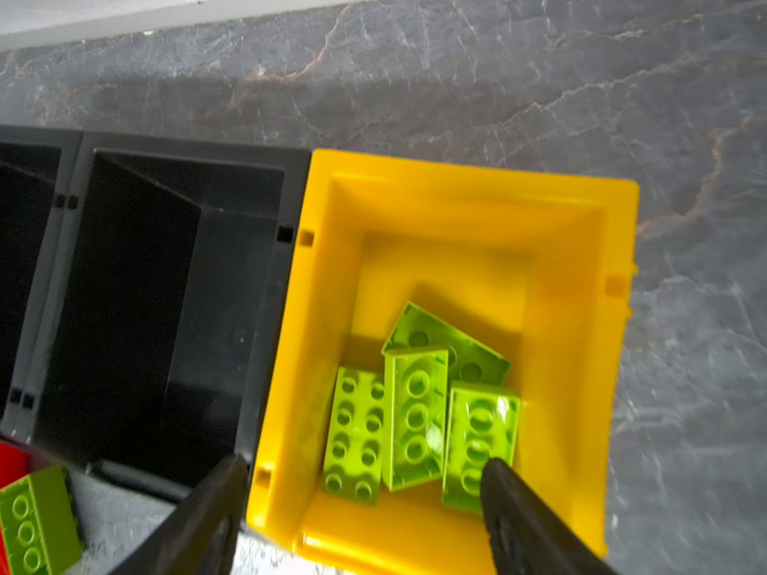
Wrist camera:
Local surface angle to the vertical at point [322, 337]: 1°
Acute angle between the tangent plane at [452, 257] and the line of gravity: 88°
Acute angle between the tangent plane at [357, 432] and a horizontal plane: 4°
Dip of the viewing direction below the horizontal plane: 80°
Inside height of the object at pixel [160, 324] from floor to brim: 0.076 m
